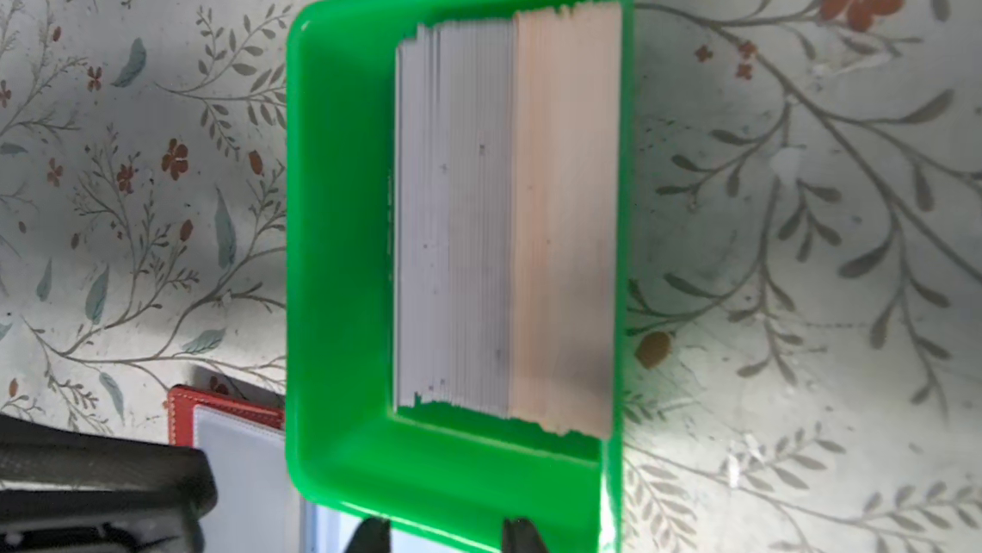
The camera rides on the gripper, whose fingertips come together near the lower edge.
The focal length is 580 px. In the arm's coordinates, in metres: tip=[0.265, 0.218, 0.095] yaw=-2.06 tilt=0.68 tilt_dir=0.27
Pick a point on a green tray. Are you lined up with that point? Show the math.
Green tray: pixel (439, 467)
Where the gripper would land if lowered straight down: (584, 408)
Offset right in the picture ≈ -0.037 m
Offset up in the picture ≈ -0.016 m
Picture right, in the arm's axes = (cos(yaw), sin(yaw)) = (cos(-2.06), sin(-2.06)) = (-0.470, -0.883)
Picture up, in the arm's axes = (-sin(yaw), cos(yaw)) = (0.883, -0.470)
Move = offset right · picture right + offset up · picture up = -0.037 · (-0.470, -0.883) + (-0.016) · (0.883, -0.470) = (0.003, 0.040) m
Target = tip + move = (0.265, 0.218) + (0.003, 0.040) = (0.268, 0.258) m
Distance to move = √(0.003² + 0.040²) = 0.040 m
Lined up (within 0.02 m)? 0.040 ≥ 0.02, so no
